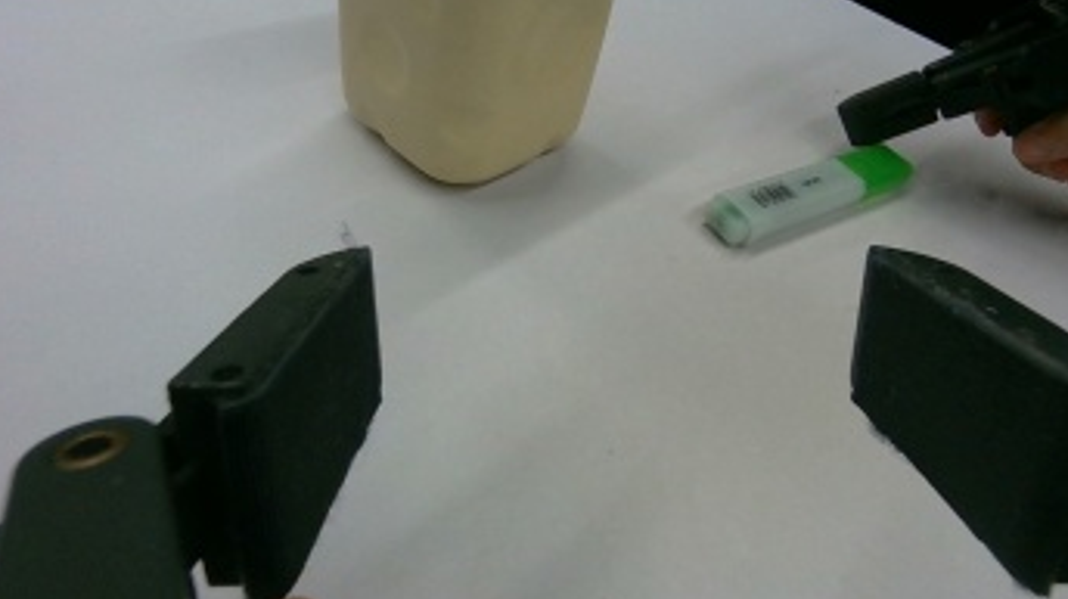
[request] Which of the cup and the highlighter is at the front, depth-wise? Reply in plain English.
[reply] Closer: the cup
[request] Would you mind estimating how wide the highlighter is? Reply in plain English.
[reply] 2.5 cm wide.
